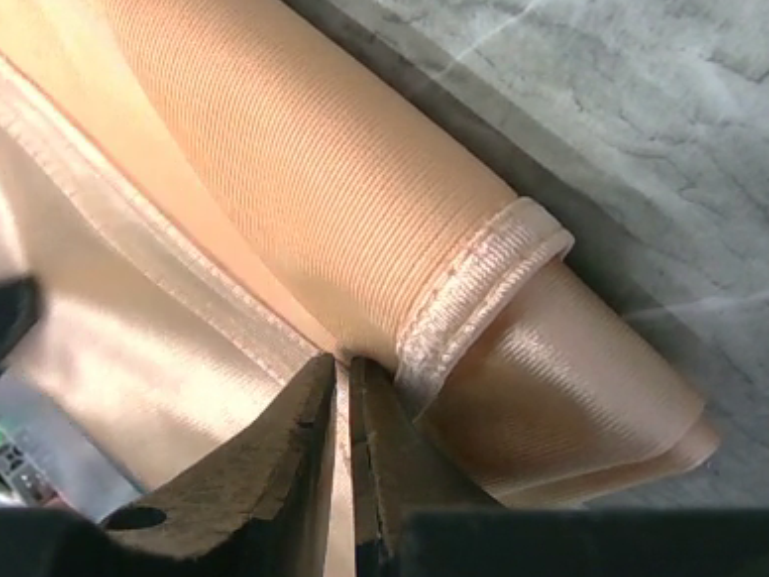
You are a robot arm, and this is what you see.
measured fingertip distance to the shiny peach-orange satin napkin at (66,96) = 3.0 in
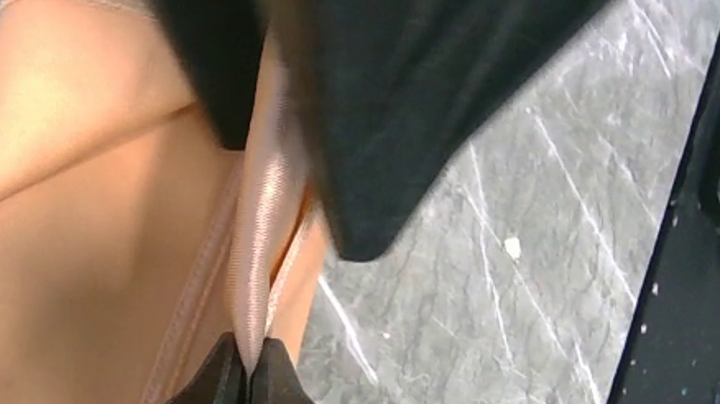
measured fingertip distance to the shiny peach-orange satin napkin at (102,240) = 1.9 in
